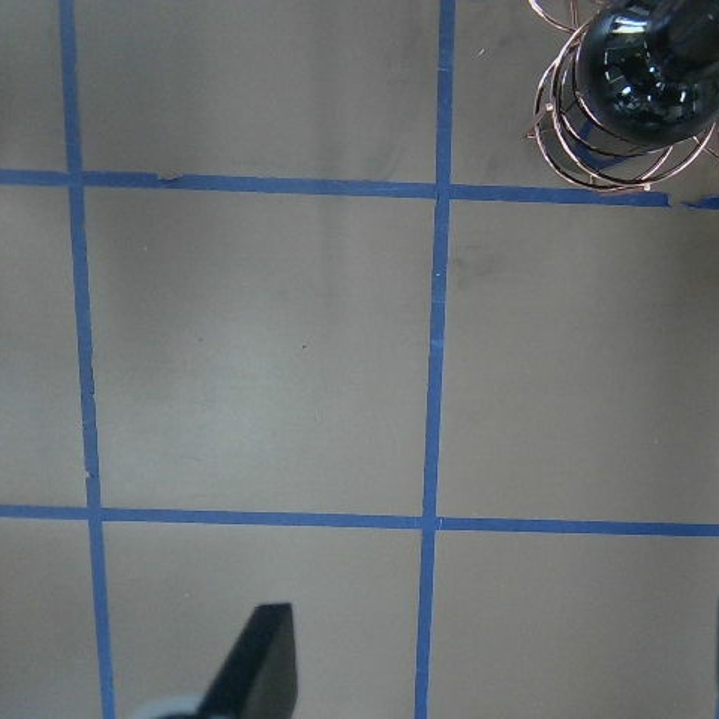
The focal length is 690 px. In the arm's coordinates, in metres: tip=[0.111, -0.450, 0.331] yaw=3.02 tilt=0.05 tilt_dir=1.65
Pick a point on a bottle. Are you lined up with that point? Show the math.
Bottle: pixel (661, 63)
Spot straight below the gripper: (463, 373)
Error right in the image ≈ 0.076 m
Error up in the image ≈ 0.158 m
Image right, in the arm's axes = (cos(yaw), sin(yaw)) = (cos(3.02), sin(3.02)) = (-0.993, 0.121)
Image up, in the arm's axes = (-sin(yaw), cos(yaw)) = (-0.121, -0.993)
Move = error right × image right + error up × image up = 0.076 × (-0.993, 0.121) + 0.158 × (-0.121, -0.993) = (-0.095, -0.148) m
New position = tip + move = (0.111, -0.450) + (-0.095, -0.148) = (0.016, -0.598) m
Distance to move = √((-0.095)² + (-0.148)²) = 0.176 m
Lined up (within 0.02 m)? 0.176 ≥ 0.02, so no
